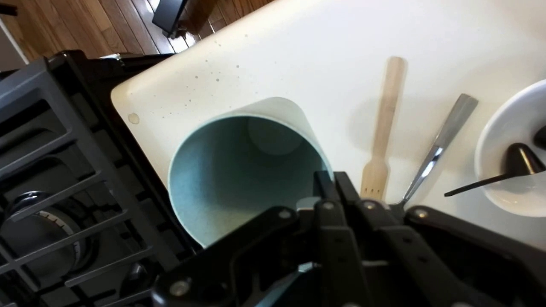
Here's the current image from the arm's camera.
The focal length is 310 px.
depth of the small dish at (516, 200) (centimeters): 31.5
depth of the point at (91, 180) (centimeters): 34.1
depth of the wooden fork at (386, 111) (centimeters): 31.4
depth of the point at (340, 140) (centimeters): 33.0
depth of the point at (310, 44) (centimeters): 30.0
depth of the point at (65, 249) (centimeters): 42.7
